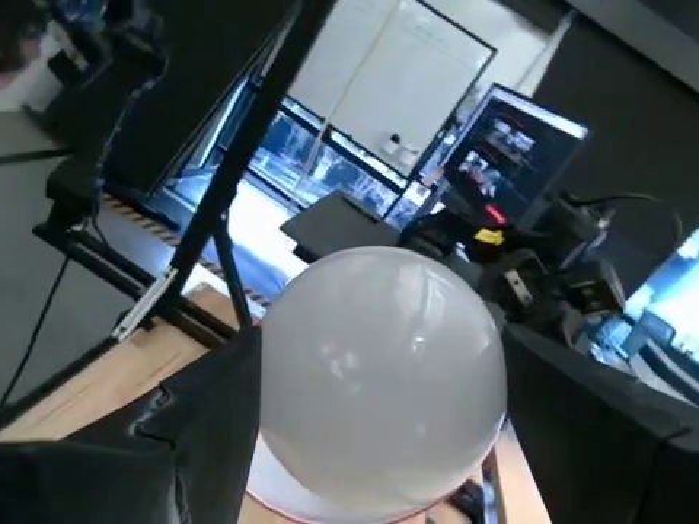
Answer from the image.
[INFO] the point at (319,69) z-depth: 10.2 feet
[INFO] camera-to-point at (265,220) distance: 10.8 feet
[INFO] the point at (15,105) depth: 9.4 feet
[INFO] farther of the point at (28,258) and the point at (411,319): The point at (28,258)
[INFO] estimated depth of the point at (423,143): 9.9 feet
[INFO] depth reading for the point at (622,105): 10.1 feet
